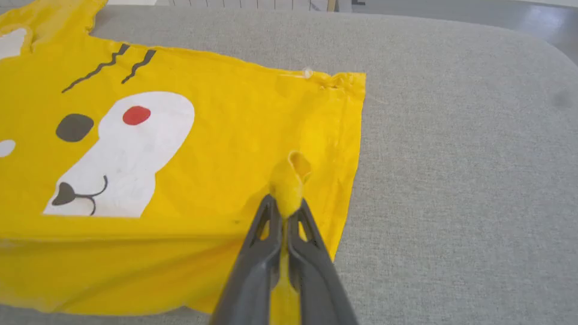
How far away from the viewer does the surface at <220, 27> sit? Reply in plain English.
Its depth is about 13.5 inches.
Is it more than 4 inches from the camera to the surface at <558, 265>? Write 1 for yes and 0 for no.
1
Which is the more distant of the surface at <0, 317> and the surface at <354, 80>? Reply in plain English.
The surface at <354, 80> is deeper.
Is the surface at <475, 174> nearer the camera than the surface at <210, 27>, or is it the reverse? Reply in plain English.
The surface at <475, 174> is closest.
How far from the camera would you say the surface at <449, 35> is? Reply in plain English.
It's about 14.1 inches away.
